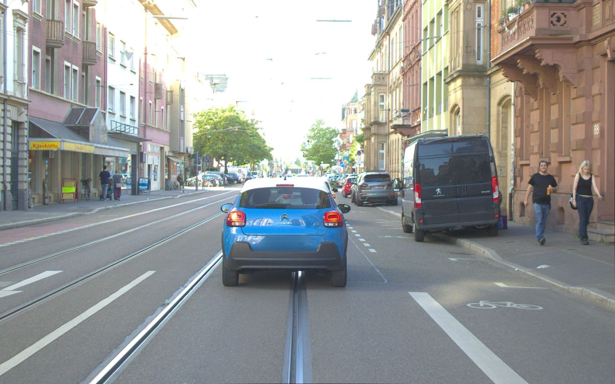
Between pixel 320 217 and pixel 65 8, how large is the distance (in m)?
39.5

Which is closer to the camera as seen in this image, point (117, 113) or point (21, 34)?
point (21, 34)

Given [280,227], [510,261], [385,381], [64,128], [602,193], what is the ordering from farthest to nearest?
[64,128]
[602,193]
[510,261]
[280,227]
[385,381]

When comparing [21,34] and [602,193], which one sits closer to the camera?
[602,193]

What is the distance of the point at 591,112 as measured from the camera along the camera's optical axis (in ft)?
83.2

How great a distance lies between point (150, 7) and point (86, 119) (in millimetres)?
25048

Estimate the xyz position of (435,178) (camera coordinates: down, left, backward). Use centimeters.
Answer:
(-24, -309, -2603)

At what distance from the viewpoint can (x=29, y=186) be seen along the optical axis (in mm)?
44761

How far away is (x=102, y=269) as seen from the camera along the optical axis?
57.3ft

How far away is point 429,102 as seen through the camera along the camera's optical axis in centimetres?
6212

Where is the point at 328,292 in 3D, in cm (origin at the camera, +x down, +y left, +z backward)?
(135, -30, -1439)

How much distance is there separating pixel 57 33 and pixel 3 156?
32.8 feet

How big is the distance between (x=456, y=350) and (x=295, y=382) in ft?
7.17

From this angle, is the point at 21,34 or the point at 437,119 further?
the point at 437,119

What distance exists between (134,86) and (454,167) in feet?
153

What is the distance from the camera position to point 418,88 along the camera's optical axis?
6863 cm

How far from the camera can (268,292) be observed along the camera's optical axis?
561 inches

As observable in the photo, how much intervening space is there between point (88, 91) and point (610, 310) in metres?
45.4

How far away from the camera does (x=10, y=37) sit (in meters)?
41.3

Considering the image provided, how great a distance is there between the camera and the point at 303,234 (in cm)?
1404

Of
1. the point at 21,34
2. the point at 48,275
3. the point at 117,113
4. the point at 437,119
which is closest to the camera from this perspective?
the point at 48,275

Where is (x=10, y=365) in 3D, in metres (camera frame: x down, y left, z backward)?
(1.39, 2.33, -8.66)

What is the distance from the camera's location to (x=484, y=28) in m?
38.9
